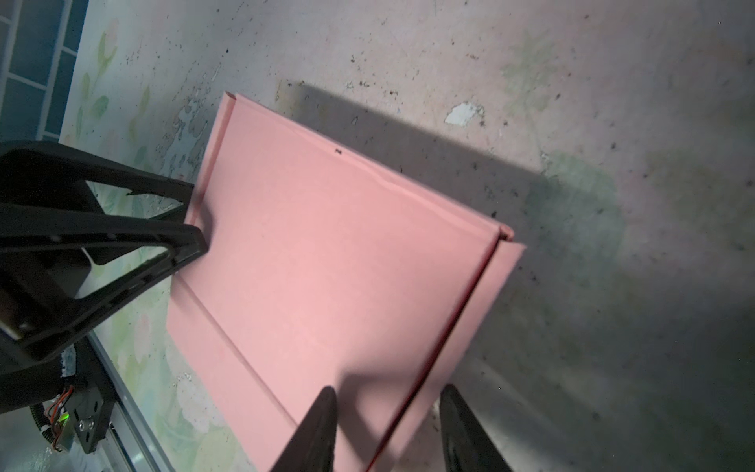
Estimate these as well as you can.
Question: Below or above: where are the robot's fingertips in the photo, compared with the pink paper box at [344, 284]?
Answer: In the photo, the robot's fingertips are below the pink paper box at [344, 284].

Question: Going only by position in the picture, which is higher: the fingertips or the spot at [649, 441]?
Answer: The fingertips are higher in the picture.

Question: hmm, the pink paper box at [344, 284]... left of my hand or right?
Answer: Aligning the TCP with the pink paper box at [344, 284] requires a shift to the left.

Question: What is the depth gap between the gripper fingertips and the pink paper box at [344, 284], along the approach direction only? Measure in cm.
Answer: The fingertips would draw level with the pink paper box at [344, 284] after a forward move of 2.2 cm.

